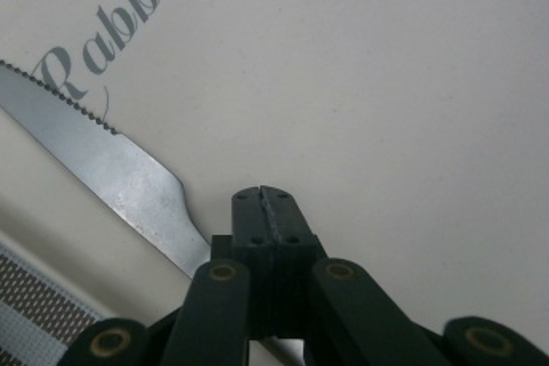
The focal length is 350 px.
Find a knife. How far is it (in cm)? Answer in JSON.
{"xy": [138, 187], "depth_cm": 11.5}
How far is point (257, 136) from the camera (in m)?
0.120
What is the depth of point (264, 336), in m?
0.078
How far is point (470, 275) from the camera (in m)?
0.115
